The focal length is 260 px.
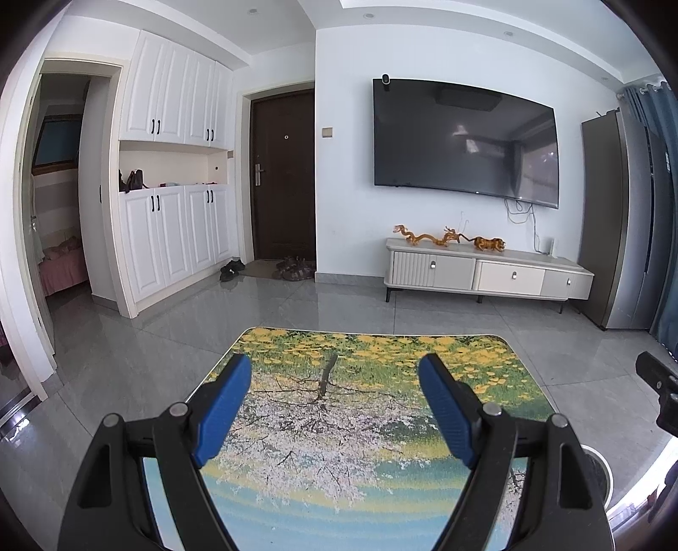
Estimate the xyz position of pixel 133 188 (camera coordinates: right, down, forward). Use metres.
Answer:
(-1.526, -0.736, 1.427)

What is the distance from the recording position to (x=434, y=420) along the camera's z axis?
0.313 metres

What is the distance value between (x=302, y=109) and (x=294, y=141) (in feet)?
1.267

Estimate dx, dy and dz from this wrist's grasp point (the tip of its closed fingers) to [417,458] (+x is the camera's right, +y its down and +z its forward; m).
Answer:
(0.100, 0.176, 0.125)

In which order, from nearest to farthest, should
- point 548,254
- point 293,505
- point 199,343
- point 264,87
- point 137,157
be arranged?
point 293,505 < point 199,343 < point 137,157 < point 548,254 < point 264,87

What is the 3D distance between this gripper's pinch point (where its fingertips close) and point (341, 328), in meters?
1.372

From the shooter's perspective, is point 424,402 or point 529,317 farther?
point 529,317

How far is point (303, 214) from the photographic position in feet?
8.807

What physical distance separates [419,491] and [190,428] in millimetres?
273

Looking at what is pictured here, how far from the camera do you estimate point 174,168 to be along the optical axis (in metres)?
1.973

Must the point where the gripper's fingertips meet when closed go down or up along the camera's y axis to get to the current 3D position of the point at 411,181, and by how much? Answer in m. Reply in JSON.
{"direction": "up", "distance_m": 0.792}

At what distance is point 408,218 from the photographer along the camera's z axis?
1868mm

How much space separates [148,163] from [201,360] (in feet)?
5.846

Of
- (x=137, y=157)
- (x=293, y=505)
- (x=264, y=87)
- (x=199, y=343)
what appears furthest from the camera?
(x=264, y=87)

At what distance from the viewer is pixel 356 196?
192.4 centimetres

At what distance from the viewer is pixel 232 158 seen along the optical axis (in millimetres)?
2462

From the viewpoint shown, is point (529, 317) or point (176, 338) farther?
point (529, 317)

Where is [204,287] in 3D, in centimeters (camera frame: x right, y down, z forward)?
(-119.2, 1.7, 216.3)

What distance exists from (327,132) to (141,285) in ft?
6.162

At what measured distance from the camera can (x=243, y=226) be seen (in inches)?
107.08

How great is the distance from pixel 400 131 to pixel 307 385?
1.845 meters

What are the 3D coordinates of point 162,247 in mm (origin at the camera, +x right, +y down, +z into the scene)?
(-1402, -308, 1762)

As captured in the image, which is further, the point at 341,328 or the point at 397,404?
the point at 341,328

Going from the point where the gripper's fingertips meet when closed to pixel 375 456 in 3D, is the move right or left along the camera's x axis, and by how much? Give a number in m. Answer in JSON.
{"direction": "right", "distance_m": 0.049}

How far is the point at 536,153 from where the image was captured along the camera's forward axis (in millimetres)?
1374

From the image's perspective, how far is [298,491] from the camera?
0.219 metres

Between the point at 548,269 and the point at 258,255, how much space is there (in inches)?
115.37
